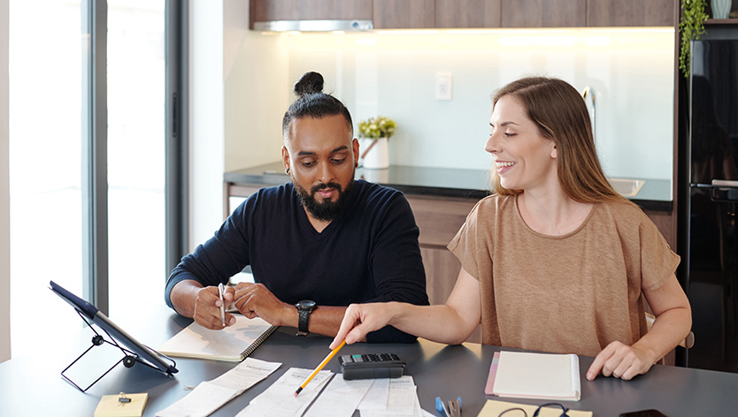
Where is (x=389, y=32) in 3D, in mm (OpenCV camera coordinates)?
(103, -878, 3633)

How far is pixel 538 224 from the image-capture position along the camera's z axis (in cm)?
180

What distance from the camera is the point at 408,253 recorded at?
1.89m

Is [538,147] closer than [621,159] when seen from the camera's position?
Yes

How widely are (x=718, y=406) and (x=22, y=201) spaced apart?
237 centimetres

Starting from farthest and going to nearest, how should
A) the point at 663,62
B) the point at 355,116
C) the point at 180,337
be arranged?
the point at 355,116 > the point at 663,62 > the point at 180,337

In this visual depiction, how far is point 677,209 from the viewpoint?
2904 mm

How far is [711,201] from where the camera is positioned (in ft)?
9.16

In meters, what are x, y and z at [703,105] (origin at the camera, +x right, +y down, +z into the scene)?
(1.26, -0.39, 2.75)

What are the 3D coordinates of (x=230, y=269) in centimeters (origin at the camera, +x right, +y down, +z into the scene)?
(-39, 17, 206)

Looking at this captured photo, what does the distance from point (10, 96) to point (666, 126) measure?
2.73 metres

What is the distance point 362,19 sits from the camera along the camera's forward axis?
11.5ft

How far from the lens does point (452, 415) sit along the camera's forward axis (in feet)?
4.11

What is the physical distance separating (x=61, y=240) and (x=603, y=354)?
89.6 inches

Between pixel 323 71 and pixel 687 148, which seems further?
pixel 323 71

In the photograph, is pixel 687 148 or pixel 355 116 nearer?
pixel 687 148

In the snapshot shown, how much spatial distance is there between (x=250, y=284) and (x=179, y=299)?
211mm

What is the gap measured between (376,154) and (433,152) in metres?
0.32

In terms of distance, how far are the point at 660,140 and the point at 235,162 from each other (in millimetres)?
2029

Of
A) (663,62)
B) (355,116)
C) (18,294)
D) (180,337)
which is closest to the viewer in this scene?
(180,337)

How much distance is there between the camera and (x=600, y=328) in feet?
5.77

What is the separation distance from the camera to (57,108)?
2.83m

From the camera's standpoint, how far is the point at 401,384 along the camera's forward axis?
4.58ft
